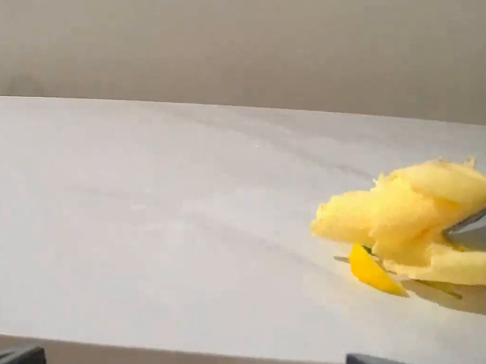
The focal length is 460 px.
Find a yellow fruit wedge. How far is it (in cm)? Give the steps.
Position in the image: (368, 275)
Opposite edges: (350, 252), (390, 294)
Apparent size = sqrt((390 - 350)**2 + (294 - 252)**2) = 58 px
Physical size ~ 2.9 cm
Depth = focal length * physical size / apparent size = 460 * 2.9 / 58 = 23.0 cm
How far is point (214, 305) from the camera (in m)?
0.202
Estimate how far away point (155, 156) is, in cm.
47.2
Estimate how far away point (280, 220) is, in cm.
31.1
